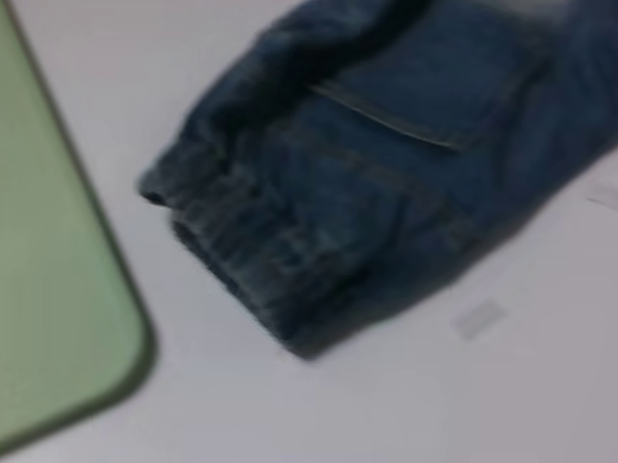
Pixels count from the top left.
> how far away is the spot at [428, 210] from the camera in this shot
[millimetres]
I'd say 457 mm.
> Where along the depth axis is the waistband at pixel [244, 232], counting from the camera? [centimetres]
44.2 cm or so.
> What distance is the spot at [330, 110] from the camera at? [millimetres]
Somewhere near 494 mm.
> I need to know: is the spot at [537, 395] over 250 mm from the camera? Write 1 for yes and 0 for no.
1
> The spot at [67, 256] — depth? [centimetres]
Estimated at 47.4 cm.
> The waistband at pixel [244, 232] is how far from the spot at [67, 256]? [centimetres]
They're about 10.8 cm apart.
